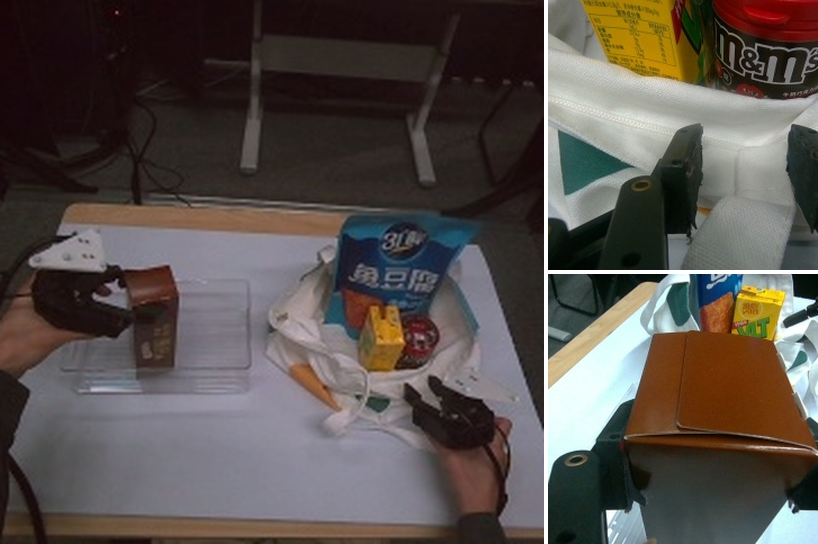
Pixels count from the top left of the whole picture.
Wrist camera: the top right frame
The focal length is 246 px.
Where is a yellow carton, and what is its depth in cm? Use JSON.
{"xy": [635, 34], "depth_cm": 10.6}
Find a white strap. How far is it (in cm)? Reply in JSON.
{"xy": [738, 237], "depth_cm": 6.7}
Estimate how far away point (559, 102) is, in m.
0.123
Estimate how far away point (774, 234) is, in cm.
6.9
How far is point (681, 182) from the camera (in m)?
0.068
